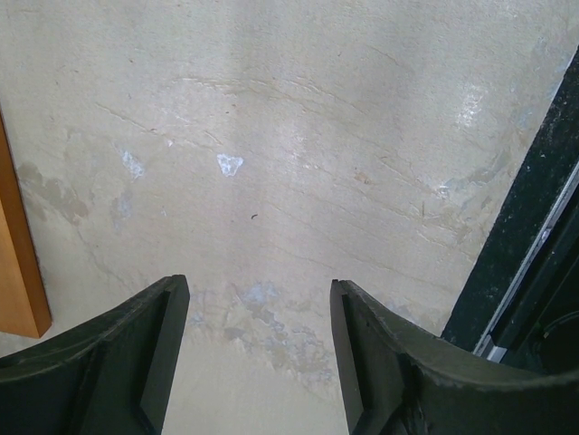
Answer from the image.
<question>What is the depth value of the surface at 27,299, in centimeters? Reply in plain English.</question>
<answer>The camera is 31.3cm from the surface at 27,299.</answer>
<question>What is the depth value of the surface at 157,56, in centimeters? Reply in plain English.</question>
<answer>The camera is 23.0cm from the surface at 157,56.</answer>
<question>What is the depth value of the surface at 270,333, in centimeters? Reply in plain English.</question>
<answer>The camera is 32.8cm from the surface at 270,333.</answer>
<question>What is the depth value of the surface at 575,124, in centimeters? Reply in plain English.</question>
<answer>The camera is 22.5cm from the surface at 575,124.</answer>
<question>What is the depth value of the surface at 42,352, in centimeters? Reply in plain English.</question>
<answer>The camera is 8.0cm from the surface at 42,352.</answer>
